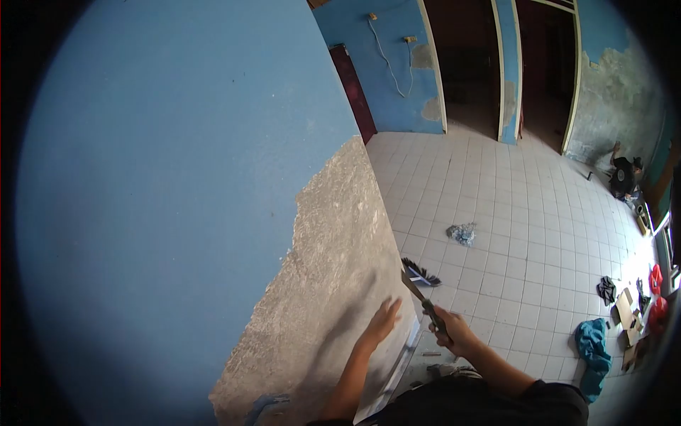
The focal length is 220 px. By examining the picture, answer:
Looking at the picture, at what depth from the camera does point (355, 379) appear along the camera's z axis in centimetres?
32.9

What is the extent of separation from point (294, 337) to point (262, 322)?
8.5cm

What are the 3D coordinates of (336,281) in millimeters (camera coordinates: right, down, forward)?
(-28, 115, 373)

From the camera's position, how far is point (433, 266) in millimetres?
1830

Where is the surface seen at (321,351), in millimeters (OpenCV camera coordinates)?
(-61, 272, 379)

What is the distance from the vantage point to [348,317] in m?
0.449

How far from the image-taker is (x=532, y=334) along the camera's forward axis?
109.4 centimetres

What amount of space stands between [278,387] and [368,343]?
184 mm

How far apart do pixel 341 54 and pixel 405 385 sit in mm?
3425

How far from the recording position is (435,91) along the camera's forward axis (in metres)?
2.538

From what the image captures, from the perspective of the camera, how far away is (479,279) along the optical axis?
62.49 inches

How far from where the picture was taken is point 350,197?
0.362m

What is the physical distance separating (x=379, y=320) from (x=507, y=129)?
3234mm

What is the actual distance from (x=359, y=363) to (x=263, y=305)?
223mm

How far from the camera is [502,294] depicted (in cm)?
142.0

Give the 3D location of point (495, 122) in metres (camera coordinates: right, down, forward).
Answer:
(2.054, -1.336, 2.445)

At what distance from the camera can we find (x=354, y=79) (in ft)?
8.630
